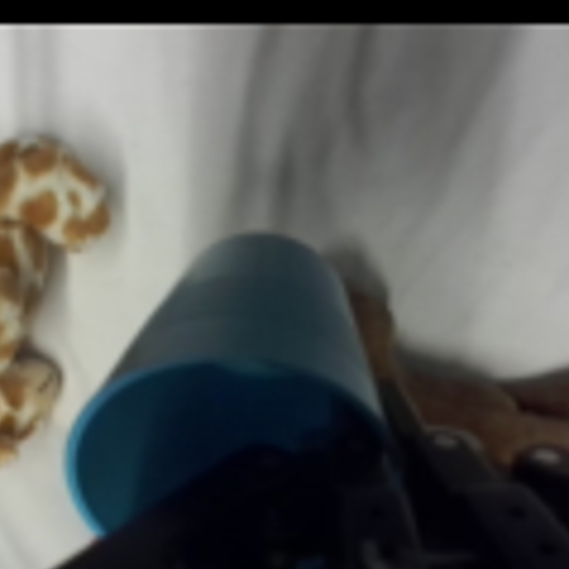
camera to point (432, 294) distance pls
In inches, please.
12.7 inches, roughly.
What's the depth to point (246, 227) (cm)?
Its depth is about 31.4 centimeters.
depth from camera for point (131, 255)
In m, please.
0.316 meters or so.
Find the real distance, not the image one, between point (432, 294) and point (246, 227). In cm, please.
Close to 10.9 centimeters.
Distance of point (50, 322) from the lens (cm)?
Its depth is about 32.4 centimeters.
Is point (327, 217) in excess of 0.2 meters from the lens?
Yes
